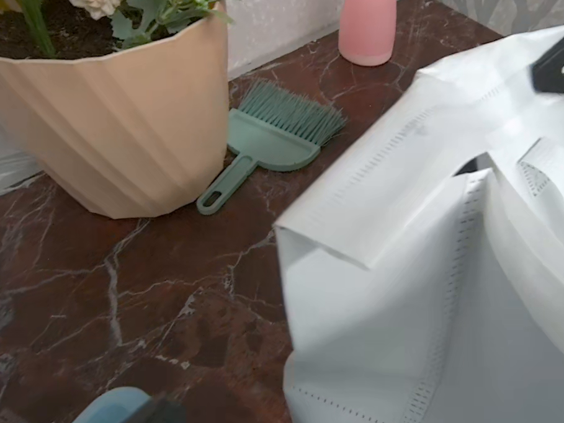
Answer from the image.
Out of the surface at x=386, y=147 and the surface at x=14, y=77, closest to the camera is the surface at x=386, y=147.
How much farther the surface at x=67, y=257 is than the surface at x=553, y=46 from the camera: 23.0 cm.
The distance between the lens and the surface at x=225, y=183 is 46.6 cm.
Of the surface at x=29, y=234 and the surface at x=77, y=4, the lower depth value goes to the surface at x=77, y=4.
